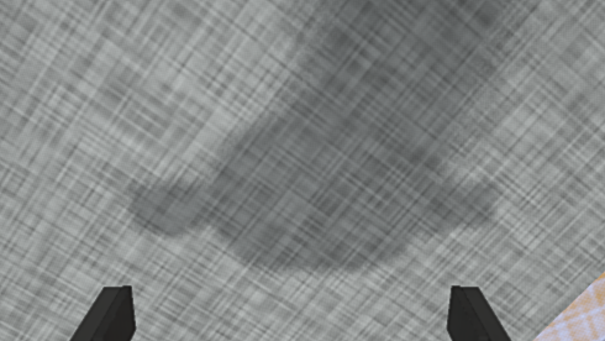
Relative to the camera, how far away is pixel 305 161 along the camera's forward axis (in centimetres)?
16.1

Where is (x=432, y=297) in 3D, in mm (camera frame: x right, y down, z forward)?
(47, 45, 181)

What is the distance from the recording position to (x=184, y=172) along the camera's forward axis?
161 mm

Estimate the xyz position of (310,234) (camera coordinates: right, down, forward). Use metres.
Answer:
(0.003, 0.022, 0.171)

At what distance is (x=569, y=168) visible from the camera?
166 mm

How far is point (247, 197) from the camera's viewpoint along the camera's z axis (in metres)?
0.165

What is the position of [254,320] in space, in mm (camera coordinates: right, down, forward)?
(-17, 54, 182)

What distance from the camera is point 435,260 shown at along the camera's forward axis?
0.577ft

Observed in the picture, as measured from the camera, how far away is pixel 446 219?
0.559 feet

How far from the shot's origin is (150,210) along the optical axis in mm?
165

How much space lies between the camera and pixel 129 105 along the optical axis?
0.503 feet

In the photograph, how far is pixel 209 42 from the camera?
14.8 cm

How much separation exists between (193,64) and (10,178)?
0.070m
